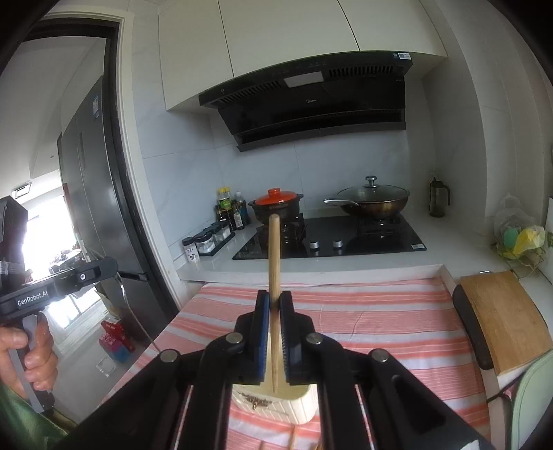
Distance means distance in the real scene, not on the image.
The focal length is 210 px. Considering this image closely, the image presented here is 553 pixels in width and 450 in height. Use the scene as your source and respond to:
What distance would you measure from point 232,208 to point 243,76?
725 millimetres

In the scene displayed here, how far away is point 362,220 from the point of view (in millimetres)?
807

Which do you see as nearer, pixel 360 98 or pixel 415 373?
pixel 415 373

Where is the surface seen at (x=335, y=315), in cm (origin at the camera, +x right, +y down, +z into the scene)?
(16.9, 20.5, 53.3)

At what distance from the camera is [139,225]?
0.747 meters

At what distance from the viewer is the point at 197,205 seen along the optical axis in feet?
3.435

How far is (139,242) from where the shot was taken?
79.0 centimetres

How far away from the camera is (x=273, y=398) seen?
0.241 meters

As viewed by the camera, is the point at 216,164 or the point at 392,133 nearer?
the point at 392,133

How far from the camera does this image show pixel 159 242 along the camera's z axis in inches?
31.09

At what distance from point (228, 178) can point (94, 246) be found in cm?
104.4

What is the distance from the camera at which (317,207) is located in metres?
1.173

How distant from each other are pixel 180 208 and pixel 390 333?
95.1cm

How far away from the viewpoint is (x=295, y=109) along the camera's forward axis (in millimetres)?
849

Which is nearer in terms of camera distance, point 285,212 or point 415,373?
point 415,373

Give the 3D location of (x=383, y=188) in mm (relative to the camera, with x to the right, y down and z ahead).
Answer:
(448, -207, 762)

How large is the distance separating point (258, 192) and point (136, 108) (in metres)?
0.830

